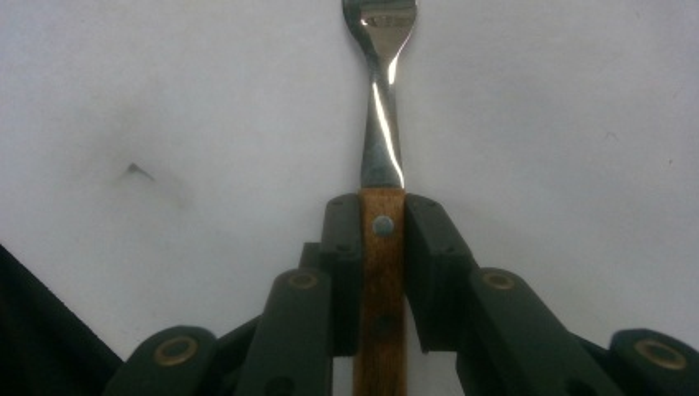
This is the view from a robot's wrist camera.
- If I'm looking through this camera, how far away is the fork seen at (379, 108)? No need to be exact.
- ~11 cm
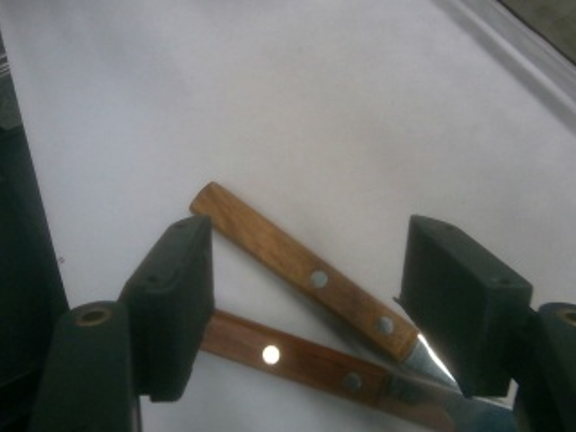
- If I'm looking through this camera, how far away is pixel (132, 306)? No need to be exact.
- ~7 cm
